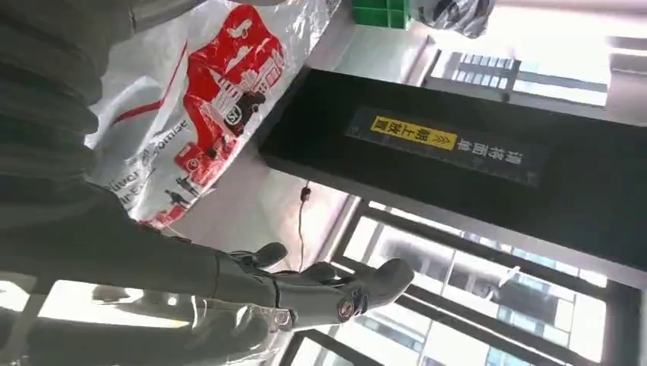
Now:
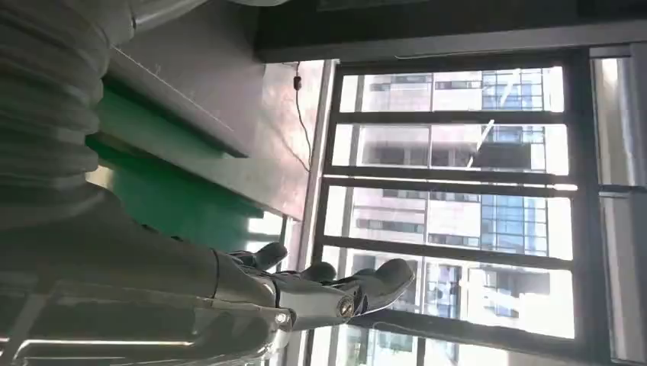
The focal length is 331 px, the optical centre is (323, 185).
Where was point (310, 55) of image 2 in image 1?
[317, 179]
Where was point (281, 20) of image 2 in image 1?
[300, 130]
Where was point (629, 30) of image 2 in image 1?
out of view
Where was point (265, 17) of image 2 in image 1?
[285, 121]
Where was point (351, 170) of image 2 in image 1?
[359, 266]
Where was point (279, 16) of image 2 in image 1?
[300, 125]
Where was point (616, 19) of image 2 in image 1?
out of view
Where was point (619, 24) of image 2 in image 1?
out of view
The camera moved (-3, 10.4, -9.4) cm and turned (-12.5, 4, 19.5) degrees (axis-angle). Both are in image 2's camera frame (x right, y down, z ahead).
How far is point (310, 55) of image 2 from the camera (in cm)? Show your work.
Same point in image 1: (317, 179)
Lens distortion: small
With the camera's turn undone = (317, 179) rotated by (12.5, -4, -19.5) degrees = (280, 113)
Shift in y = 113 - 55 = 58 px
Pixels from centre = 113 - 185 = -72 px
Depth = (focal length · move down - pixels from centre · move ahead) / shift = (331 · 10.4 - (-72) · (-9.4)) / 58 = (3442.4 - 676.8) / 58 = 2765.6 / 58 = 47.7 cm
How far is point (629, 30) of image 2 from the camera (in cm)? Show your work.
Same point in image 1: out of view, so can't triangulate
Estimated depth ≈ 35.8 cm
